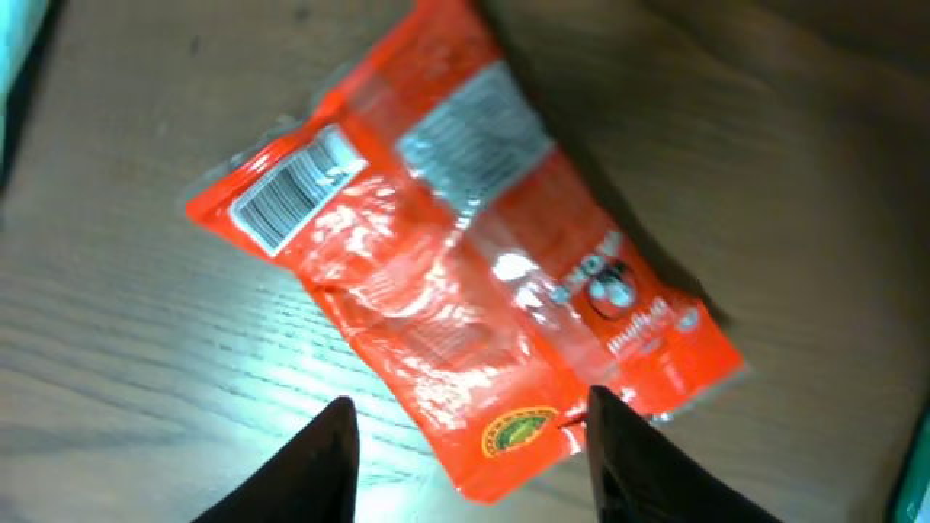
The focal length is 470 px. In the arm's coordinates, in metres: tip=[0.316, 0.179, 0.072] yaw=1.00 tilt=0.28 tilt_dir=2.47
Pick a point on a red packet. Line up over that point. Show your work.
Red packet: pixel (465, 276)
Spot straight below the gripper: (455, 340)
Error right in the picture ≈ 0.003 m
Error up in the picture ≈ 0.022 m
Picture right, in the arm's axes = (cos(yaw), sin(yaw)) = (cos(1.00), sin(1.00)) = (0.540, 0.841)
Picture up, in the arm's axes = (-sin(yaw), cos(yaw)) = (-0.841, 0.540)
Move = error right × picture right + error up × picture up = 0.003 × (0.540, 0.841) + 0.022 × (-0.841, 0.540) = (-0.017, 0.014) m
Goal = tip + move = (0.316, 0.179) + (-0.017, 0.014) = (0.299, 0.193) m
Length of the move = √((-0.017)² + 0.014²) = 0.022 m
Lined up already (within 0.02 m)? 0.022 ≥ 0.02, so no
